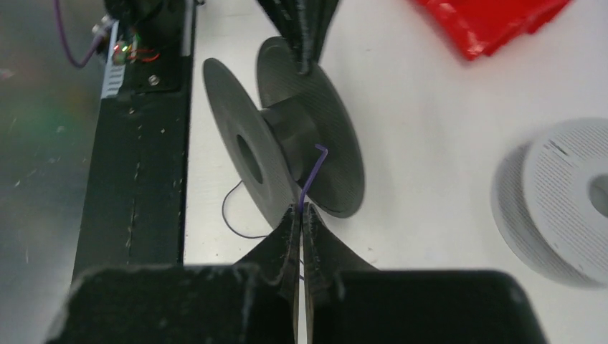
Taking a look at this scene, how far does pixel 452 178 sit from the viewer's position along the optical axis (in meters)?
0.417

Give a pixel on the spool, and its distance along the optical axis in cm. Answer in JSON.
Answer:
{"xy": [287, 136], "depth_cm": 27.5}

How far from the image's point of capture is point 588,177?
34.9 cm

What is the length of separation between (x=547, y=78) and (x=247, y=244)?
50.9 centimetres

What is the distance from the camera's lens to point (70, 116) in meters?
0.443

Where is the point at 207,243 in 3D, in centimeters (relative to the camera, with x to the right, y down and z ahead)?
(-12.2, 8.6, 38.9)

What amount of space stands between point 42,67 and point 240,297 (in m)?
0.616

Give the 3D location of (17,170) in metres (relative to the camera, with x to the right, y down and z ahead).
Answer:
(-0.390, -0.006, 0.417)

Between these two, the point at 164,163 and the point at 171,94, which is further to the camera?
the point at 171,94

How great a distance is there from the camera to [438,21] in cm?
46.8

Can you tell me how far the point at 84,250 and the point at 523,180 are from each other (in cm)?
53.2

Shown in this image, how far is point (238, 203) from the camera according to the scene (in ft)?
1.329

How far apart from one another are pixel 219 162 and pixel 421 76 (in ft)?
1.070

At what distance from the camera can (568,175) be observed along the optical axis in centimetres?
34.9

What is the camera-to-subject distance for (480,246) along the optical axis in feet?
1.277

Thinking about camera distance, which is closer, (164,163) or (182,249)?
(182,249)

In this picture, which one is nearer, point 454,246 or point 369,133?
point 454,246

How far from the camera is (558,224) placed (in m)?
0.332
